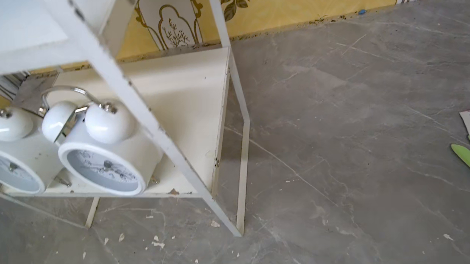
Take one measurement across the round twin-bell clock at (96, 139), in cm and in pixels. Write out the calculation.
Real span ≈ 11.2 cm
Edges: (44, 114), (155, 167)
Span in the image = √((155 - 44)² + (167 - 114)²) = 123 px
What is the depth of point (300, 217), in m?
0.38
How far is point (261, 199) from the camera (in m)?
0.41
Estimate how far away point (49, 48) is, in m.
0.12
